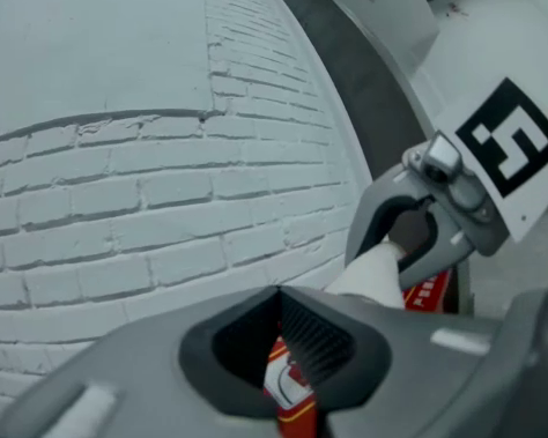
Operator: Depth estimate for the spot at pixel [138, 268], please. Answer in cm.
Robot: Somewhere near 22.8 cm.
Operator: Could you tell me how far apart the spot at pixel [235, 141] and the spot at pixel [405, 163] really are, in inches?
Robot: Roughly 12.1 in.
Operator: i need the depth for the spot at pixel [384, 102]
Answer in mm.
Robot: Around 426 mm.
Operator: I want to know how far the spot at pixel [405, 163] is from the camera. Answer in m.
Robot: Around 0.117 m.
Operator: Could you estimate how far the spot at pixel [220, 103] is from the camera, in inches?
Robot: Its depth is about 12.7 in.
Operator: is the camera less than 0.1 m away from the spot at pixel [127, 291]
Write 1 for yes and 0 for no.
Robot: 0
